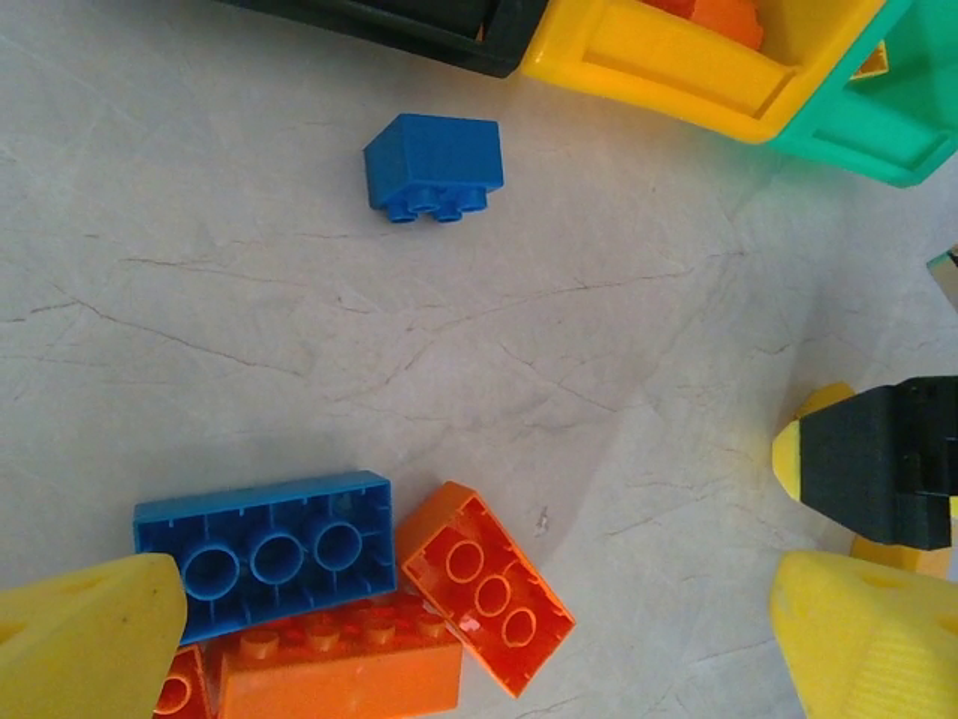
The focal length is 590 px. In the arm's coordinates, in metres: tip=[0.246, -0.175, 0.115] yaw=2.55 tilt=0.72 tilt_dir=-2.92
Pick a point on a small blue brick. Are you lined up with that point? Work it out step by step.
Small blue brick: pixel (437, 165)
Going straight down, the gripper lands at: (324, 501)
Error right in the image ≈ 0.027 m
Error up in the image ≈ 0.093 m
Image right, in the arm's axes = (cos(yaw), sin(yaw)) = (cos(2.55), sin(2.55)) = (-0.830, 0.558)
Image up, in the arm's axes = (-sin(yaw), cos(yaw)) = (-0.558, -0.830)
Move = error right · image right + error up · image up = 0.027 · (-0.830, 0.558) + 0.093 · (-0.558, -0.830) = (-0.074, -0.062) m
Target = tip + move = (0.246, -0.175) + (-0.074, -0.062) = (0.172, -0.237) m
Length of the move = √((-0.074)² + (-0.062)²) = 0.097 m
Lined up (within 0.02 m)? 0.097 ≥ 0.02, so no
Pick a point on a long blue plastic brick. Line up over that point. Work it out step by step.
Long blue plastic brick: pixel (291, 547)
Going straight down, the gripper lands at: (324, 501)
Error right in the image ≈ -0.009 m
Error up in the image ≈ -0.011 m
Image right, in the arm's axes = (cos(yaw), sin(yaw)) = (cos(2.55), sin(2.55)) = (-0.830, 0.558)
Image up, in the arm's axes = (-sin(yaw), cos(yaw)) = (-0.558, -0.830)
Move = error right · image right + error up · image up = -0.009 · (-0.830, 0.558) + (-0.011) · (-0.558, -0.830) = (0.014, 0.004) m
Target = tip + move = (0.246, -0.175) + (0.014, 0.004) = (0.260, -0.171) m
Length of the move = √(0.014² + 0.004²) = 0.015 m
Lined up to begin with (within 0.02 m)? 0.015 < 0.02, so yes
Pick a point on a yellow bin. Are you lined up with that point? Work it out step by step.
Yellow bin: pixel (626, 51)
Going straight down, the gripper lands at: (324, 501)
Error right in the image ≈ 0.087 m
Error up in the image ≈ 0.136 m
Image right, in the arm's axes = (cos(yaw), sin(yaw)) = (cos(2.55), sin(2.55)) = (-0.830, 0.558)
Image up, in the arm's axes = (-sin(yaw), cos(yaw)) = (-0.558, -0.830)
Move = error right · image right + error up · image up = 0.087 · (-0.830, 0.558) + 0.136 · (-0.558, -0.830) = (-0.148, -0.064) m
Target = tip + move = (0.246, -0.175) + (-0.148, -0.064) = (0.098, -0.239) m
Length of the move = √((-0.148)² + (-0.064)²) = 0.161 m
Lined up (within 0.02 m)? 0.161 ≥ 0.02, so no
